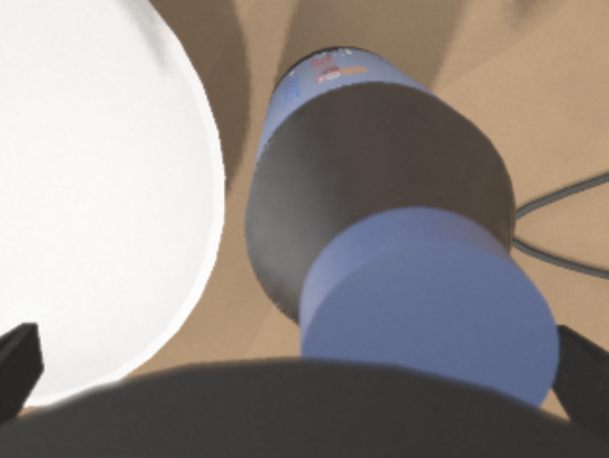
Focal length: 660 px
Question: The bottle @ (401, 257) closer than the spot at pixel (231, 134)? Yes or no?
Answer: yes

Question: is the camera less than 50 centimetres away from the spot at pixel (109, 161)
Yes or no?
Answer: yes

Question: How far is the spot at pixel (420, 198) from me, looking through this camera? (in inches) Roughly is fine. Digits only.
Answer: 4

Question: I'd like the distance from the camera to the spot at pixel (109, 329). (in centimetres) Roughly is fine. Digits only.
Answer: 22

